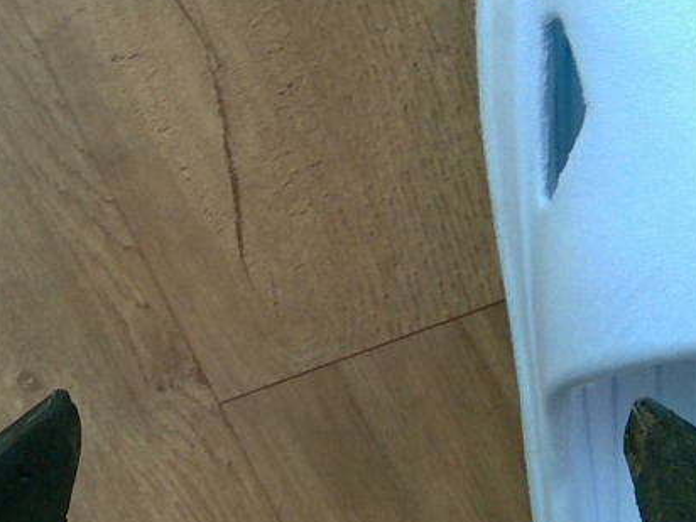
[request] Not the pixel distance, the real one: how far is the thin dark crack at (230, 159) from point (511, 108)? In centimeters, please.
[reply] About 6.7 centimeters
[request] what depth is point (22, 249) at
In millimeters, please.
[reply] About 178 millimeters
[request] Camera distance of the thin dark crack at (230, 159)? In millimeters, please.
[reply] About 159 millimeters
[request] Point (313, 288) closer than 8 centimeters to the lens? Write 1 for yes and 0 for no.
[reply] 0
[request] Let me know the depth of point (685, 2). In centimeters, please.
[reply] About 9.4 centimeters
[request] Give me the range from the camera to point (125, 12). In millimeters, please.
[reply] About 152 millimeters
